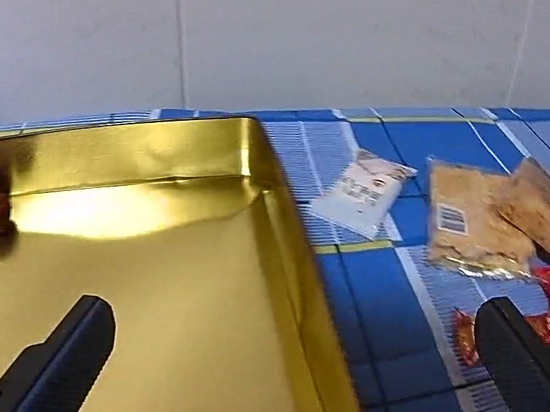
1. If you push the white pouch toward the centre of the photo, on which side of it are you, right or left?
Right.
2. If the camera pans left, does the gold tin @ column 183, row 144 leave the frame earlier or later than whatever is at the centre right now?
Later.
